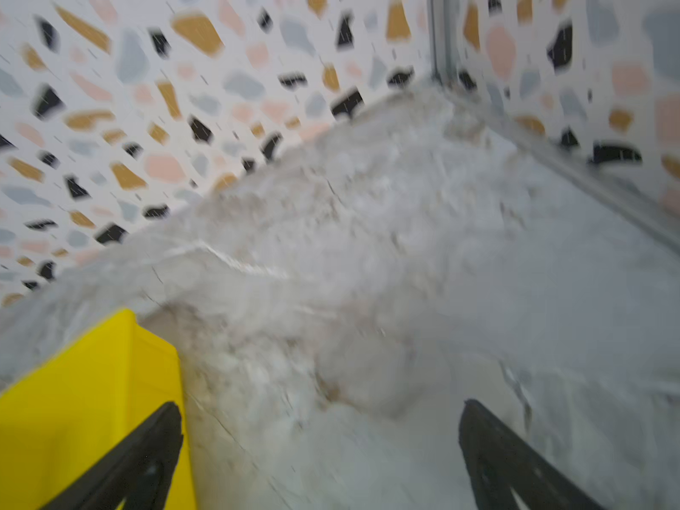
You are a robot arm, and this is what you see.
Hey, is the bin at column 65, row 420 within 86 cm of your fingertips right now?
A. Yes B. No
A
